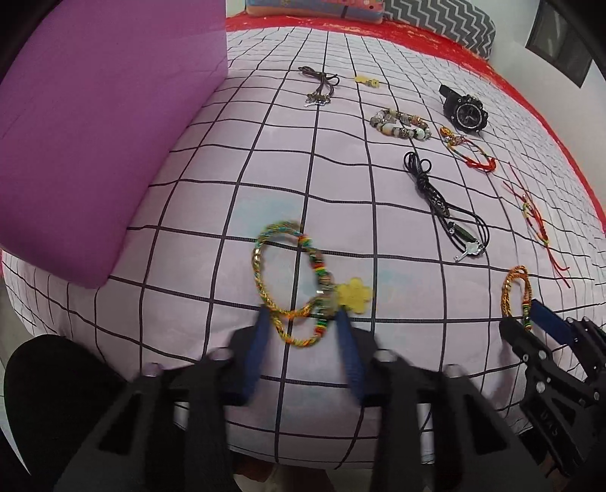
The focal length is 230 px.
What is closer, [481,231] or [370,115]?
[481,231]

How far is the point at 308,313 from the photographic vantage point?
0.123 meters

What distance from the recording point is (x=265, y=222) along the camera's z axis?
0.142 metres

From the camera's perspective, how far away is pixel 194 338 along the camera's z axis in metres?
0.116

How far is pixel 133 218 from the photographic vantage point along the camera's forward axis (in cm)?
13.6

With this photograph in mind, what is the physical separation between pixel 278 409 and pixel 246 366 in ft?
0.187

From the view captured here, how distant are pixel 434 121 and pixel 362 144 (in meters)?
0.138

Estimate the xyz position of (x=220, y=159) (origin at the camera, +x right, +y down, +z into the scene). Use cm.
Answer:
(-6.4, -7.2, 16.0)

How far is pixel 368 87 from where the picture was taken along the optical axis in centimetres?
24.1

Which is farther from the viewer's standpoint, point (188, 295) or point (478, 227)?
point (478, 227)

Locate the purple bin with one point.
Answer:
[94,132]

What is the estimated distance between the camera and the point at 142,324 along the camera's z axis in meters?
0.115

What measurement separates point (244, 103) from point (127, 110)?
0.437 feet

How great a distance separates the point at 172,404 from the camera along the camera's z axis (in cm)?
6.0

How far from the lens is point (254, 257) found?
0.133 m

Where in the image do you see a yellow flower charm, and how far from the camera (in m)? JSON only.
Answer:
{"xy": [355, 295], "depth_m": 0.128}

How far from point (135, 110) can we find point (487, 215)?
28.5 centimetres

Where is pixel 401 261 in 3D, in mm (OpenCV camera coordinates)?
(61, 5, 136)

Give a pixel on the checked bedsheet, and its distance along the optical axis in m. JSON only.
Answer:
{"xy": [341, 189], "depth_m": 0.158}

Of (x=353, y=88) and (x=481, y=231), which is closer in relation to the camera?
(x=481, y=231)
